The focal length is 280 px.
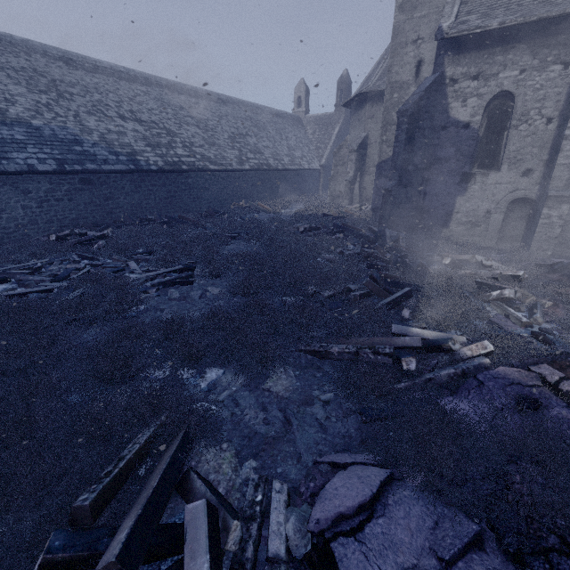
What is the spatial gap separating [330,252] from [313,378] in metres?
6.35

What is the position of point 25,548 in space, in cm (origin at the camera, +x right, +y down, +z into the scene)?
(-196, 199, 216)

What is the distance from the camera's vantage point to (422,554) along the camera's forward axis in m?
2.21

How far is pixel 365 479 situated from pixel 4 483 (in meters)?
3.12

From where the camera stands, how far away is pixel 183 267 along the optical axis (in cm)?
846

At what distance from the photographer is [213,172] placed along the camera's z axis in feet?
61.1

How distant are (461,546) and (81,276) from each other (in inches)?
335

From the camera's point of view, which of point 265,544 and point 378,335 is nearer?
point 265,544

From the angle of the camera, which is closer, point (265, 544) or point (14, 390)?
point (265, 544)

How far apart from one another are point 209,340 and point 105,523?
2478mm

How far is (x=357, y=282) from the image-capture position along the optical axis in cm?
704

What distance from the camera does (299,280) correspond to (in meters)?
6.71

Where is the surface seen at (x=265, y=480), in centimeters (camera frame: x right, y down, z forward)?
(-19, 191, 279)

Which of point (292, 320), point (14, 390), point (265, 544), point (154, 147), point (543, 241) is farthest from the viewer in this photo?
point (154, 147)

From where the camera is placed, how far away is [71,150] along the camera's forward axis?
12.6 m

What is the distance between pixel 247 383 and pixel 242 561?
79.3 inches

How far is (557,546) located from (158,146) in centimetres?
1956

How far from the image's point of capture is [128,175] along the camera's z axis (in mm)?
14188

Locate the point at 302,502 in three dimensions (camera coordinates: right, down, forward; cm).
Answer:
(16, 201, 264)

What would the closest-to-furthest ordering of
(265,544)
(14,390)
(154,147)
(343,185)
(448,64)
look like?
(265,544) → (14,390) → (448,64) → (154,147) → (343,185)

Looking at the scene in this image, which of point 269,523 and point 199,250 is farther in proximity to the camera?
point 199,250

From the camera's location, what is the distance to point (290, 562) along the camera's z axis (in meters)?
2.26

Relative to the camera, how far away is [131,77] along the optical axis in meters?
18.9
